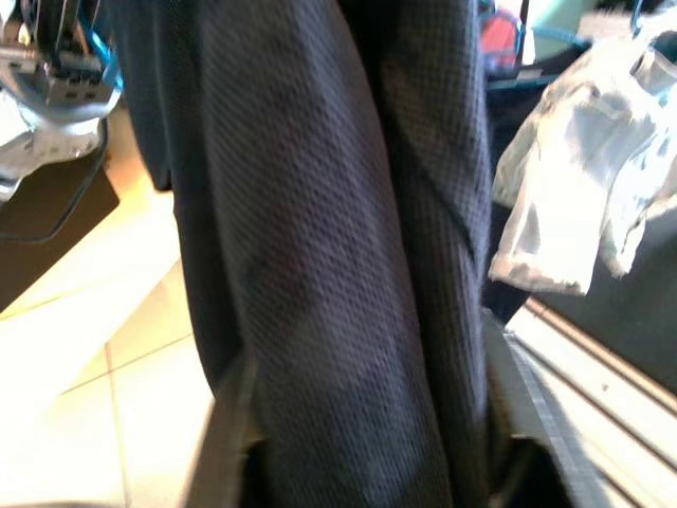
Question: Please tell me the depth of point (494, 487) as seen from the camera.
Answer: 6.4 centimeters.

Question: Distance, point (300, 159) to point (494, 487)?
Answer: 5.6 centimeters.

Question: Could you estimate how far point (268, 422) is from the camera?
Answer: 6.2 centimeters.

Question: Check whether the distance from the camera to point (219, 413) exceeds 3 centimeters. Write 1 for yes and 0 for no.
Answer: 1

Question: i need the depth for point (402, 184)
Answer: 6.4 centimeters.

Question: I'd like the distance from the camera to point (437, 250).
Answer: 6.3 centimeters.

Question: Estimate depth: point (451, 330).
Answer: 6.4 centimeters.

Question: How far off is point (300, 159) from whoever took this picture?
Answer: 5.7 centimeters.

